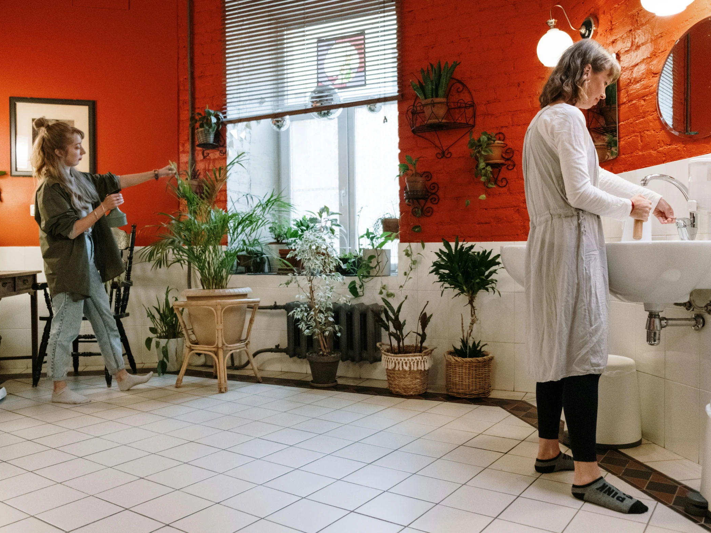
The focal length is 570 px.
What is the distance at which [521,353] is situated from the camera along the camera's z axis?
3.48 meters

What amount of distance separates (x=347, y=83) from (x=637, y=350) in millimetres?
2595

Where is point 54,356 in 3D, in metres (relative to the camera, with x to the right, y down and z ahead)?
(-1.70, 0.51, 3.20)

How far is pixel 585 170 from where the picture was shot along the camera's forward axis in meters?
1.81

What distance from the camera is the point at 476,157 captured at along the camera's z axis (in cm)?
355

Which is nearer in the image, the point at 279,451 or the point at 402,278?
the point at 279,451

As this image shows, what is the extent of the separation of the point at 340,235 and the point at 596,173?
2.78m

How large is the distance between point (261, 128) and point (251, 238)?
3.09 feet

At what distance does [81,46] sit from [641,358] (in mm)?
4443

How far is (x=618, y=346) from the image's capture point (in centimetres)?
279

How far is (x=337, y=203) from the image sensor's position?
4.59m

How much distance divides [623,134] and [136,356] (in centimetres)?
372

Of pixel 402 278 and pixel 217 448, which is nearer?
pixel 217 448

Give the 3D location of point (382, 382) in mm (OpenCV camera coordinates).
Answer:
(185, 789, 3830)

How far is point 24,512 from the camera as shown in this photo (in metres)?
1.84

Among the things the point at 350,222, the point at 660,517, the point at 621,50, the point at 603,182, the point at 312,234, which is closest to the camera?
the point at 660,517

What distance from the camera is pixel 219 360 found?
3550 millimetres

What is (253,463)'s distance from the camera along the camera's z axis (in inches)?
90.0

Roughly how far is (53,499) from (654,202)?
7.80ft

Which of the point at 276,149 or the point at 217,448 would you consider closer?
the point at 217,448

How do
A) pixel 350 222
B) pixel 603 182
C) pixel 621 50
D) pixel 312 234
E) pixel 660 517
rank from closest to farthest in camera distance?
pixel 660 517, pixel 603 182, pixel 621 50, pixel 312 234, pixel 350 222

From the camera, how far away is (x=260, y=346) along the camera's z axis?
434 centimetres

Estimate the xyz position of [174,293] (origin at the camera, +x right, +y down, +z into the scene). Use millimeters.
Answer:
(-1453, 213, 4534)
